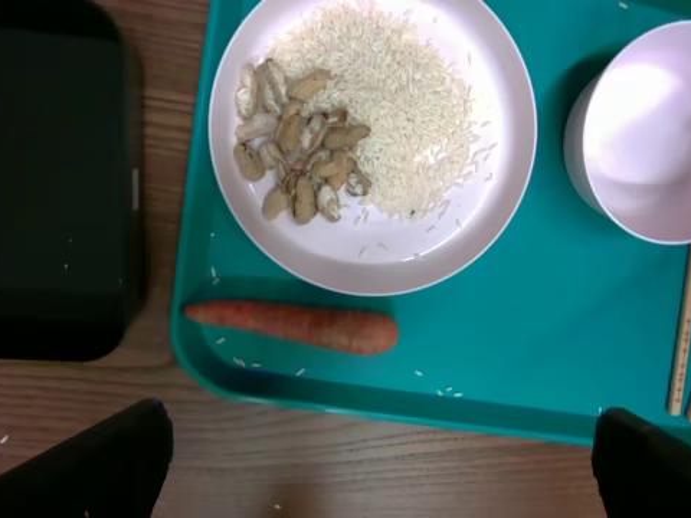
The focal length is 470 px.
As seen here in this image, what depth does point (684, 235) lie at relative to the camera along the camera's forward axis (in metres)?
0.257

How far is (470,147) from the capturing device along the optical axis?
0.279 meters

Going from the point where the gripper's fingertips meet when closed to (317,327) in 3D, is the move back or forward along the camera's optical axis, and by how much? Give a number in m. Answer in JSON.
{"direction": "forward", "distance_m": 0.182}

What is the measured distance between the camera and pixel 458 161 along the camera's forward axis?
28.1 cm

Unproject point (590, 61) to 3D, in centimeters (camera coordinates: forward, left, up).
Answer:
(27.6, -15.2, 12.3)

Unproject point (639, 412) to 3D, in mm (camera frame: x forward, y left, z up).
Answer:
(322, -215, -112)

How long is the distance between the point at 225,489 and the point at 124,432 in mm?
281

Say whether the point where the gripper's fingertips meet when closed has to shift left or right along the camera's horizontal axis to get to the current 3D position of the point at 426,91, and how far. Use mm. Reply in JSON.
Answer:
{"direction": "right", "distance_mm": 40}

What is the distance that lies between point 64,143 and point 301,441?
0.771ft

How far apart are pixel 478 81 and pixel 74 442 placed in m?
0.266

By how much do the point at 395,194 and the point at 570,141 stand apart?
0.108 m

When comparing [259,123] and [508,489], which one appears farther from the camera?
[508,489]

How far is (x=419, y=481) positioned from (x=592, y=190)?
0.755 ft

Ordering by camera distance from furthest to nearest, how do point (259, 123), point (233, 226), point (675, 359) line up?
point (675, 359)
point (233, 226)
point (259, 123)

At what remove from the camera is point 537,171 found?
28.9 cm

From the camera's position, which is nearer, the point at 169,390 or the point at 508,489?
the point at 169,390

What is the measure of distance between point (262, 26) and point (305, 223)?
0.109m

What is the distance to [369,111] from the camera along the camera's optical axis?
0.266 meters

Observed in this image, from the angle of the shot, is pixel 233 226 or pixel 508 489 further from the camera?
pixel 508 489

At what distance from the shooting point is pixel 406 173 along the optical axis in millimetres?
279

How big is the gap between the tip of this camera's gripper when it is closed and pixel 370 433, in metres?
0.244

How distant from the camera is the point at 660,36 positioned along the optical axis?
0.234 metres

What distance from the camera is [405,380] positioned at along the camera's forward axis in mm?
313

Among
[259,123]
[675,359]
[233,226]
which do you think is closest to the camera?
[259,123]

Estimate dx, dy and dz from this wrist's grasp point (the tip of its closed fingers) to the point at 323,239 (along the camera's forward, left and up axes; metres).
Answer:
(0.196, 0.020, 0.046)

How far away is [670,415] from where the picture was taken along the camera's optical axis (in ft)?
1.062

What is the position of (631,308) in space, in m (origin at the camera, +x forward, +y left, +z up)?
(0.307, -0.198, -0.034)
